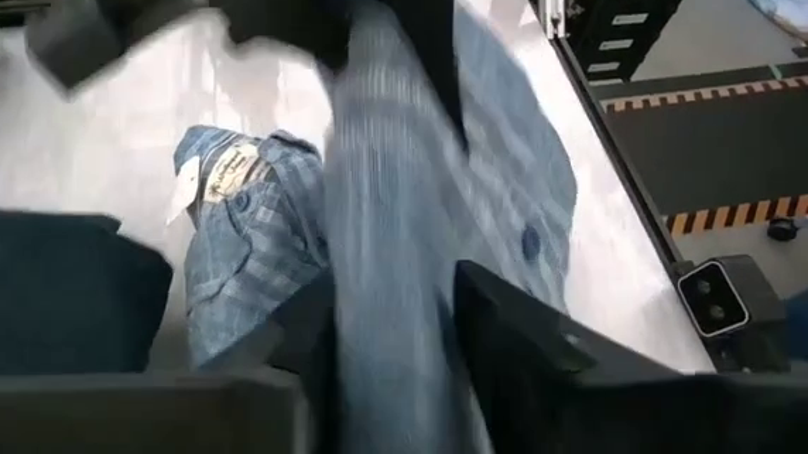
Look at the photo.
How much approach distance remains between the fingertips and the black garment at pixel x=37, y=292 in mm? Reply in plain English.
130 mm in the pointing direction.
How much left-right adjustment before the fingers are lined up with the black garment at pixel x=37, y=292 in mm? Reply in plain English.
That's 196 mm left.
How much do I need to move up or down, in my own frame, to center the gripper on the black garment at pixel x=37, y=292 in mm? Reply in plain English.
Just 81 mm down.
